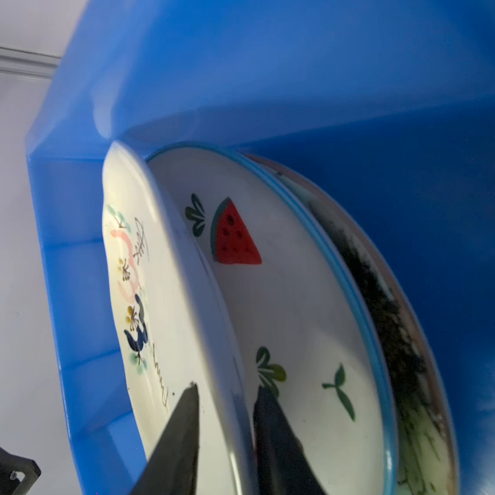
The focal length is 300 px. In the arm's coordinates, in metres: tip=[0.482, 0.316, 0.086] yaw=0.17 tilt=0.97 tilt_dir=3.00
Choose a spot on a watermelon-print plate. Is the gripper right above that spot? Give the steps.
Watermelon-print plate: pixel (296, 308)
Spot straight below the gripper: (294, 364)
Offset right in the image ≈ -0.002 m
Offset up in the image ≈ 0.021 m
Image right, in the arm's axes = (cos(yaw), sin(yaw)) = (cos(0.17), sin(0.17)) = (0.986, 0.169)
Image up, in the arm's axes = (-sin(yaw), cos(yaw)) = (-0.169, 0.986)
Move = offset right × image right + offset up × image up = -0.002 × (0.986, 0.169) + 0.021 × (-0.169, 0.986) = (-0.006, 0.020) m
Target = tip + move = (0.482, 0.316) + (-0.006, 0.020) = (0.476, 0.336) m
Length of the move = √((-0.006)² + 0.020²) = 0.021 m
Lined up (within 0.02 m)? 0.021 ≥ 0.02, so no
